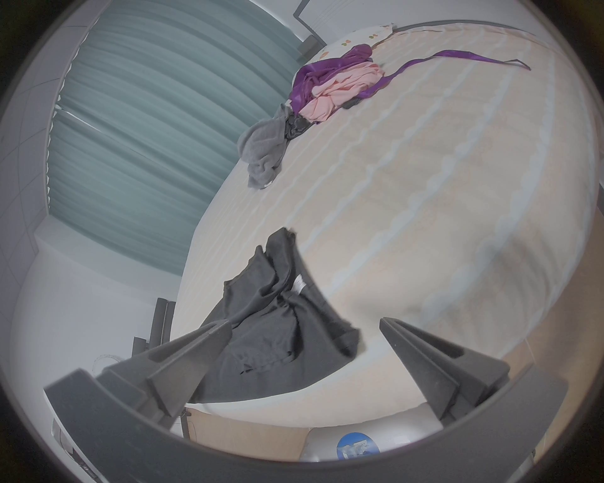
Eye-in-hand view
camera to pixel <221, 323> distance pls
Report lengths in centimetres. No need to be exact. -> Close to 8 cm.
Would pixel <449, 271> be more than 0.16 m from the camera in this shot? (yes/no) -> No.
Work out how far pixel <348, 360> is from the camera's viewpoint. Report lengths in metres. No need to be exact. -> Somewhere near 0.11 m.
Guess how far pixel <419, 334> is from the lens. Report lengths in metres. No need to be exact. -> Approximately 0.06 m.
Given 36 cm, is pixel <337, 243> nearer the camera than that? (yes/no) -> Yes.
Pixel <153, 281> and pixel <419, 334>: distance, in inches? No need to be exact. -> Looks like 116 in.
